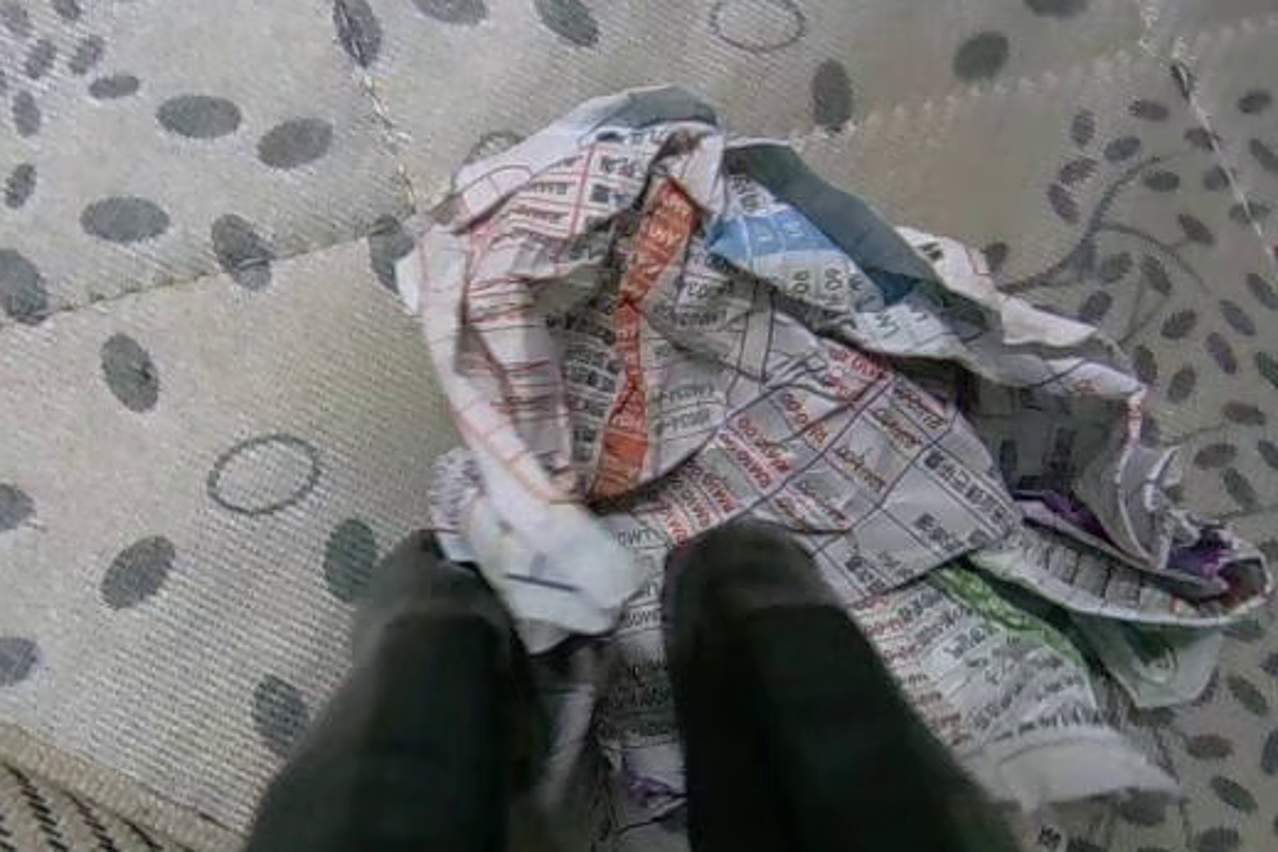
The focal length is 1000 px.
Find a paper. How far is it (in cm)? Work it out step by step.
Position in the image: (688, 338)
Edges: (422, 325), (1111, 713)
Size in pixels = sqrt((1111 - 422)**2 + (713 - 325)**2) = 791 px
Real size ~ 8.2 cm
Distance from the camera = focal length * real size / size in pixels = 1000 * 8.2 / 791 = 10.4 cm
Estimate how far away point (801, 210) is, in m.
0.108
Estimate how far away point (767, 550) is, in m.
0.082
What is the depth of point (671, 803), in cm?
10.5
